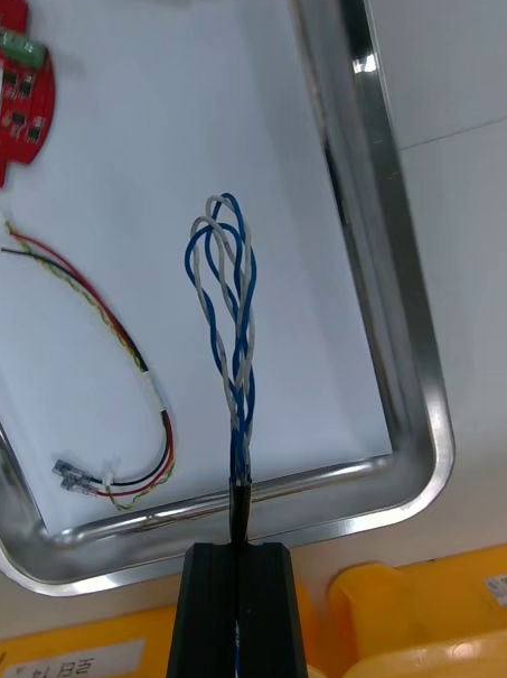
Can you tell how far pixel x=193, y=191 is from the camera? Measure in m.
Answer: 0.216
Between pixel x=21, y=530 and pixel x=346, y=510, what's the distance? Measure in m.
Answer: 0.185
Work out whether pixel x=393, y=553 or pixel x=346, y=510 is the more distant one.
Answer: pixel x=393, y=553
farther from camera: pixel x=28, y=309 than pixel x=296, y=631?
Answer: yes
what is distance of pixel x=10, y=294 to the camera
Measure in m.
Answer: 0.229
Give me the depth of pixel x=21, y=530. Measure in m.
Answer: 0.248
